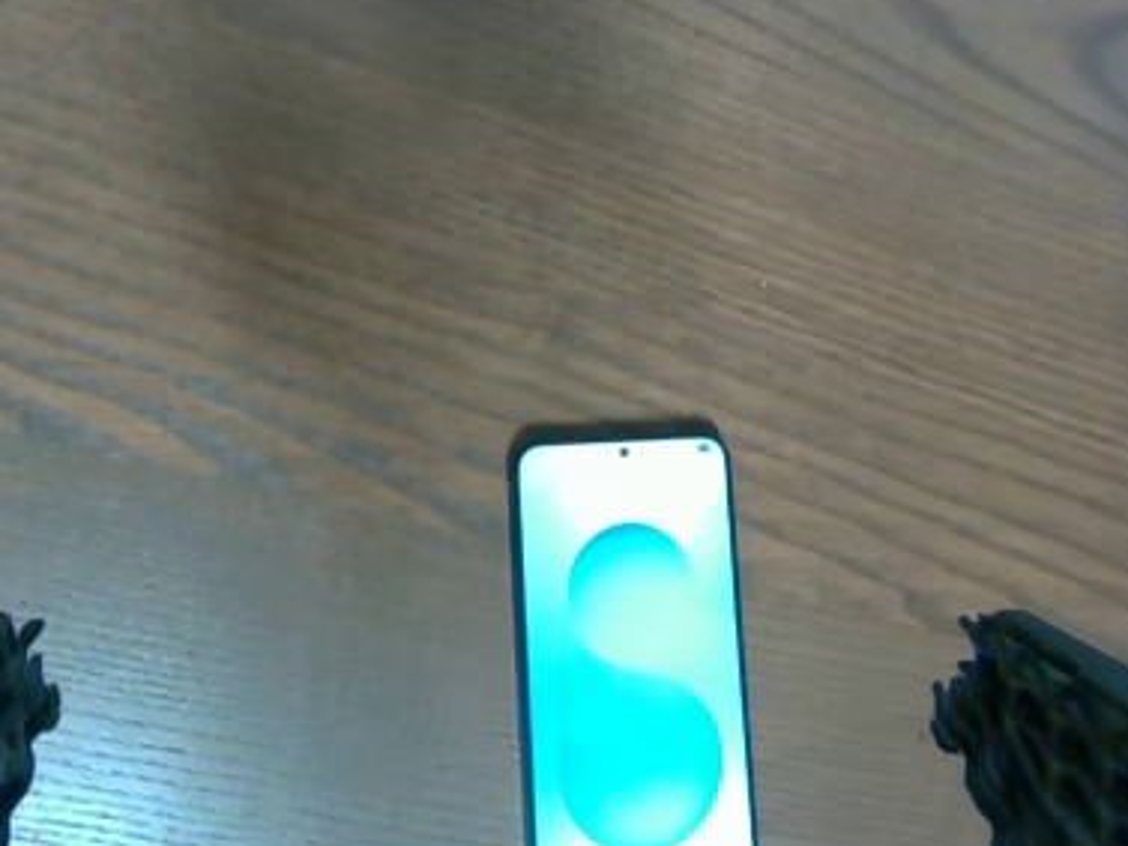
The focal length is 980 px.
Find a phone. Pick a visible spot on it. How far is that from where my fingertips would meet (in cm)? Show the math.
Where the fingertips would meet: at (476, 671), depth ≈ 9.5 cm
Phone: at (635, 712), depth ≈ 30.5 cm
Forward = object depth - fingertip depth = 30.5 - 9.5 = 21.0 cm
Right of the fingertips ≈ 4.8 cm
Down from the fingertips ≈ 8.8 cm
Distance = √(forward² + right² + down²) = √(21.0² + 4.8² + 8.8²) = 23.3 cm
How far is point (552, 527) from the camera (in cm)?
31.1
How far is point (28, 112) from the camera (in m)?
0.297
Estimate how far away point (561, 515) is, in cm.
31.2
